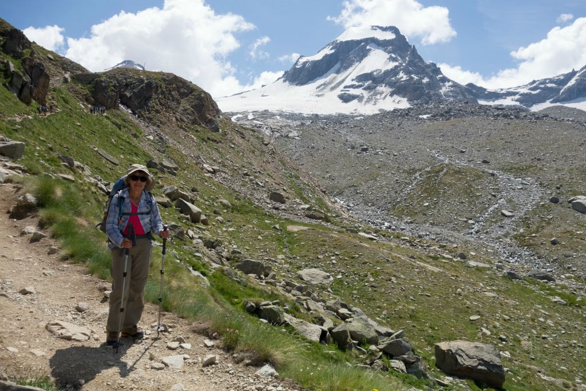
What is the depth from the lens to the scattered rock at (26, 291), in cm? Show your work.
Edges: (18, 292), (35, 290)
Actual span across the view ≈ 36.0 cm
Span in pixels = √((35 − 18)² + (292 − 290)²) = 17 px
Focal length ≈ 370 px
Depth = focal length × actual span ÷ span in pixels = 370 × 36.0 ÷ 17 = 783.5 cm
